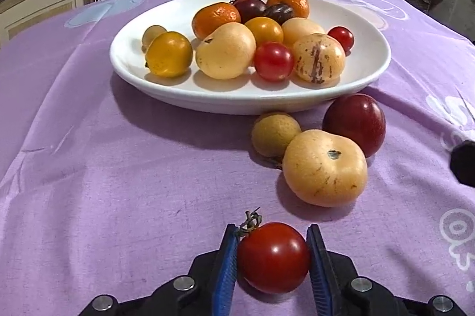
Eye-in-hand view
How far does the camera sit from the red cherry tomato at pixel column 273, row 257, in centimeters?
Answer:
10.0cm
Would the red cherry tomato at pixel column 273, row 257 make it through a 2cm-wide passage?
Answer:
nope
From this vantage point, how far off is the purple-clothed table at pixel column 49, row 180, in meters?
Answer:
0.142m
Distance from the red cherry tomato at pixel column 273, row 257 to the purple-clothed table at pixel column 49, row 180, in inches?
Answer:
6.3in
